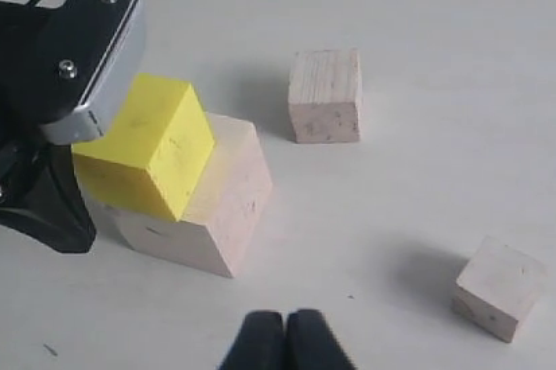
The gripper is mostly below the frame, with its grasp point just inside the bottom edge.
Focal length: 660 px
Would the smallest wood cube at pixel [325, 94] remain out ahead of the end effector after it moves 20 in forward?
no
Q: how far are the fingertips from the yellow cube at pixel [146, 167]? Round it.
10 in
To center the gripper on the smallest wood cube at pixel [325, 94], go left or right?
right
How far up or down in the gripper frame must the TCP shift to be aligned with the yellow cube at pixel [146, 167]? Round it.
2 in down
